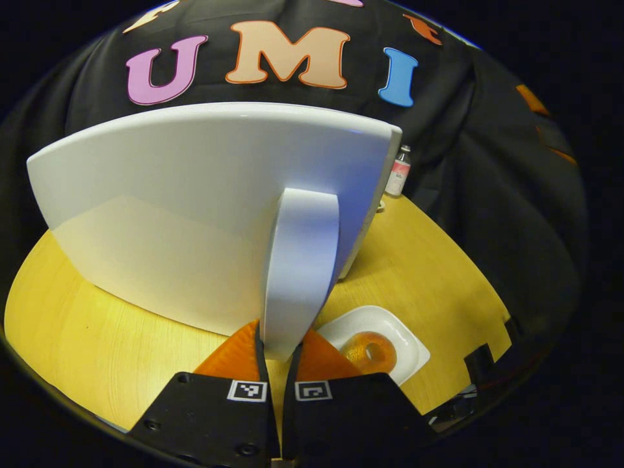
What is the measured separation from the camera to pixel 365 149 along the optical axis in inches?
2.99

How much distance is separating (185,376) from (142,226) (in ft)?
0.33

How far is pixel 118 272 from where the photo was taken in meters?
0.13

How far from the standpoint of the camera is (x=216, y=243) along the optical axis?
0.341ft

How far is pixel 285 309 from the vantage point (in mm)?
74

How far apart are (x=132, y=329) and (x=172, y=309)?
10.3cm

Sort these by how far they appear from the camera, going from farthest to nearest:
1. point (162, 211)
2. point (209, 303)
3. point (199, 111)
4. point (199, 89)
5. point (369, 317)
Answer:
1. point (199, 89)
2. point (369, 317)
3. point (209, 303)
4. point (162, 211)
5. point (199, 111)

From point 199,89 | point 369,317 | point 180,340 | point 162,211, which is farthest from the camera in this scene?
point 199,89

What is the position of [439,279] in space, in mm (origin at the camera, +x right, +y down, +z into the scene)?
(261, 99, 354)

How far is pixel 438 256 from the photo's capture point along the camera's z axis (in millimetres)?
416

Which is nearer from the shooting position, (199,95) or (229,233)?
(229,233)

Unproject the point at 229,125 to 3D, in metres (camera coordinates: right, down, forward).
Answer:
(-0.030, -0.049, 0.066)

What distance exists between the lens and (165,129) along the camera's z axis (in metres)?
0.06

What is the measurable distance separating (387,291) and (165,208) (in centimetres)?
32.1

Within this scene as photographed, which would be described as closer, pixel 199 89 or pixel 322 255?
pixel 322 255

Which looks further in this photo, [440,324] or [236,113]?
[440,324]

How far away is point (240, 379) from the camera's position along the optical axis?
6.5 centimetres

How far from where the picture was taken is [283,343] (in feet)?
0.32

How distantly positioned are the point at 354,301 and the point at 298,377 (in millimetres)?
223

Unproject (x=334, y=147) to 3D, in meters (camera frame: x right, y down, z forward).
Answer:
(0.010, -0.038, 0.075)

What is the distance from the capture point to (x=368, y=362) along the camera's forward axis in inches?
7.24

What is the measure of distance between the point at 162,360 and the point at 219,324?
0.11 metres

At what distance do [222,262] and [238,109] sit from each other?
94 mm
